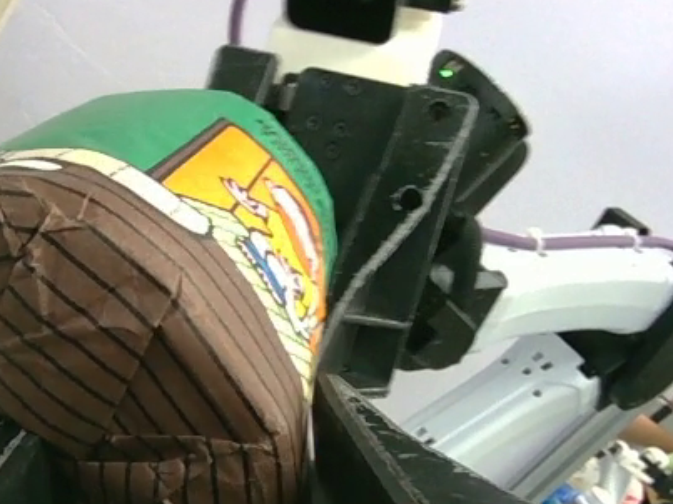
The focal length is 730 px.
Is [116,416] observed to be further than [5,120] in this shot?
No

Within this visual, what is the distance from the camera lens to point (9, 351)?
95 mm

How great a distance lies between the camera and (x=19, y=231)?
94mm

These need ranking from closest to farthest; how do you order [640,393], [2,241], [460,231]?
[2,241] → [460,231] → [640,393]

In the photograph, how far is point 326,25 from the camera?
0.884 ft

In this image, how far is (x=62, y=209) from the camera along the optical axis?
0.313 feet

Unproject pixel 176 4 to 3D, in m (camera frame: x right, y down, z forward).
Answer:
(-0.172, -0.263, 0.769)

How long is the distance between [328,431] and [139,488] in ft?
0.11

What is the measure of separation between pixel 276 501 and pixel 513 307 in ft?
1.14

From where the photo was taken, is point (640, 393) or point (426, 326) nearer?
point (426, 326)

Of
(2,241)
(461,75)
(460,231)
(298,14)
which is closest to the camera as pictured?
(2,241)

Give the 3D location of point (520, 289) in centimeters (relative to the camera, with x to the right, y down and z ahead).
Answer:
(10.1, 2.2, 43.1)

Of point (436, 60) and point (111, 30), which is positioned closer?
point (436, 60)

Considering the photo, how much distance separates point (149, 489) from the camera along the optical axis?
100 mm

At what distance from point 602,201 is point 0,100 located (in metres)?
0.67

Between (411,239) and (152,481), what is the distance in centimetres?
15.9

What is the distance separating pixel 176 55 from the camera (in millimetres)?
780

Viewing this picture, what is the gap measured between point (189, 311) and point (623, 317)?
474 mm

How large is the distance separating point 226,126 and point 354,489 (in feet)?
0.26

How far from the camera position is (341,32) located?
0.27 metres

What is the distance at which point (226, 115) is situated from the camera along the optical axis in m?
0.15

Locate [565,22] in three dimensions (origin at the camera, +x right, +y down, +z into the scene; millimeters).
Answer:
(219, -224, 779)

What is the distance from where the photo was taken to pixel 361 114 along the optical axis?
24.6 cm
